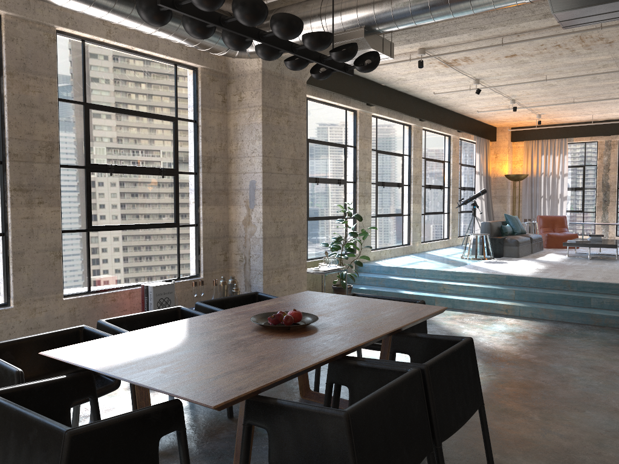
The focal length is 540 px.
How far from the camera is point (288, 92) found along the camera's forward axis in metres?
6.86

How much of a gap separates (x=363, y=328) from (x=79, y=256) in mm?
3273

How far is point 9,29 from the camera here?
462 cm

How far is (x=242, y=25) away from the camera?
120 inches

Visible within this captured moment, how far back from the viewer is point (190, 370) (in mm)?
2512

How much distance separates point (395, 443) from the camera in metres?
2.31

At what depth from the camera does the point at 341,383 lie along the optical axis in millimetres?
2844

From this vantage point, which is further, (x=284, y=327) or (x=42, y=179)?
(x=42, y=179)

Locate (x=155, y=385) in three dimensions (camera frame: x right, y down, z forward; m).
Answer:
(-0.66, 0.66, 2.31)

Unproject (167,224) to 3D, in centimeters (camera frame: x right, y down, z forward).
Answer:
(-163, -9, 615)

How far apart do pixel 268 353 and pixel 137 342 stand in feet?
2.54

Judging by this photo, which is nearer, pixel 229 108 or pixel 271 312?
pixel 271 312

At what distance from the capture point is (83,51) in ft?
17.2

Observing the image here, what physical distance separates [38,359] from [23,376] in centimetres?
58

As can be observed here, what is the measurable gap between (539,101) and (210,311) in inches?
383

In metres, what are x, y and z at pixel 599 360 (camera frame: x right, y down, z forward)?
(2.81, 1.25, 5.19)

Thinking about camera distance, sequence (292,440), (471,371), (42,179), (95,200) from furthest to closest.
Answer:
(95,200) → (42,179) → (471,371) → (292,440)

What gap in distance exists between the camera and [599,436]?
139 inches

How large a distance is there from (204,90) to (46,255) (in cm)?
272

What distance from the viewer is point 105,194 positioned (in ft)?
18.0

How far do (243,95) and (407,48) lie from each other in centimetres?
246

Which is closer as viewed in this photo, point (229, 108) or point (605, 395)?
point (605, 395)

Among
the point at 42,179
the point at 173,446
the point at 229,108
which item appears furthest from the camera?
the point at 229,108
